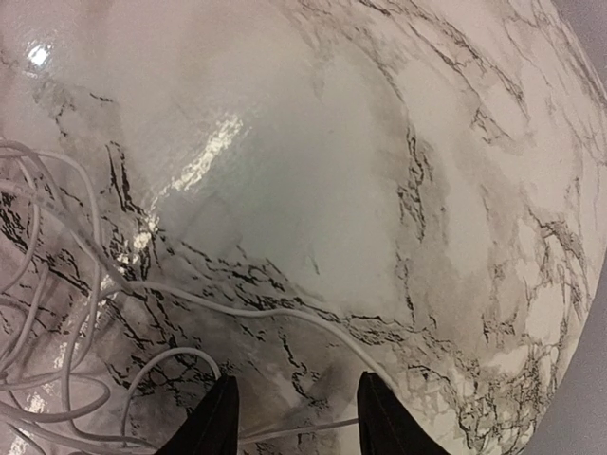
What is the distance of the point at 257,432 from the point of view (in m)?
0.10

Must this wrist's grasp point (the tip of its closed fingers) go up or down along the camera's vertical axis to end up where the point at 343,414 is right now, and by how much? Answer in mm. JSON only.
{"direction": "down", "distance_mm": 20}

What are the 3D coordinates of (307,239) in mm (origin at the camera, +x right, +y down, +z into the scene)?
(4, 5, 104)

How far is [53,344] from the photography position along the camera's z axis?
7.7 centimetres

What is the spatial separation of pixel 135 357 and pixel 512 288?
0.17 m

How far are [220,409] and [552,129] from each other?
228mm

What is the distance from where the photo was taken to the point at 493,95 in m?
0.14

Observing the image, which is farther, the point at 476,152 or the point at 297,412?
the point at 476,152

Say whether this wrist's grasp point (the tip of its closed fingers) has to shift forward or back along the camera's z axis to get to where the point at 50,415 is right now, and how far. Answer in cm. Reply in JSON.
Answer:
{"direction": "back", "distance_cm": 1.9}

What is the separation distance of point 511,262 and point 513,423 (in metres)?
0.11

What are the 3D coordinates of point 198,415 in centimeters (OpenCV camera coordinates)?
(-2.4, 4.6, 6.8)

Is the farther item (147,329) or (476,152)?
(476,152)

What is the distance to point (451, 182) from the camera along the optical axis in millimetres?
124

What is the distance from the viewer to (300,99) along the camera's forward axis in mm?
103

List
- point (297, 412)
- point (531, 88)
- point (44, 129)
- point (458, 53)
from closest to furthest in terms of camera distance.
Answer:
point (44, 129) < point (297, 412) < point (458, 53) < point (531, 88)

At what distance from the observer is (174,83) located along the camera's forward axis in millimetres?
90

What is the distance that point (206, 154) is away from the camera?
0.306ft

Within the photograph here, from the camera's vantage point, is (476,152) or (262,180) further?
(476,152)

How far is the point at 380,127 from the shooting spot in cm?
11.3

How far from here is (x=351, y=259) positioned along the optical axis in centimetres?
10.9

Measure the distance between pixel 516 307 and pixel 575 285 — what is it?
0.278 ft

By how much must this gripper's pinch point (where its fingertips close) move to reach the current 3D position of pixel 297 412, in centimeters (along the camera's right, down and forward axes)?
(-0.1, 1.4, 0.9)

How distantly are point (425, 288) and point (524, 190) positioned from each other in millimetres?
86

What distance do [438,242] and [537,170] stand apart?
0.303 ft

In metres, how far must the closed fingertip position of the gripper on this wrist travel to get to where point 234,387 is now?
0.02

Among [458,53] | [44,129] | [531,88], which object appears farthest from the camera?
[531,88]

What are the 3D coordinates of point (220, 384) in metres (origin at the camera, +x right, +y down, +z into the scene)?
(-0.021, 0.045, 0.084)
